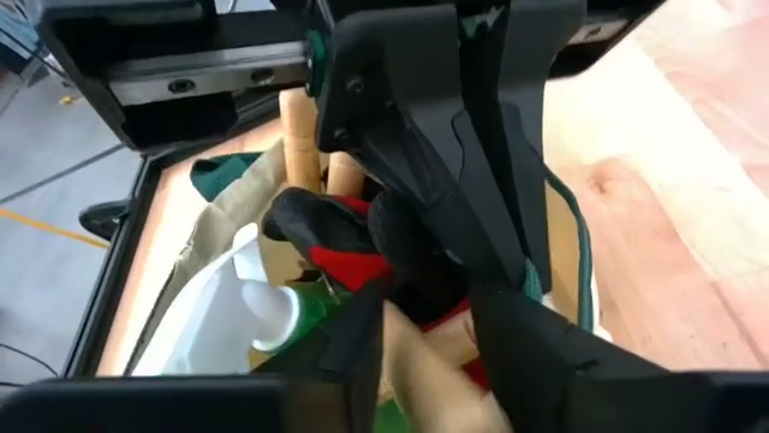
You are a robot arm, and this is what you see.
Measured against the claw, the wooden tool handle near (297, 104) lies left.
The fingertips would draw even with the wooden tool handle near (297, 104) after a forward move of 2.2 inches.
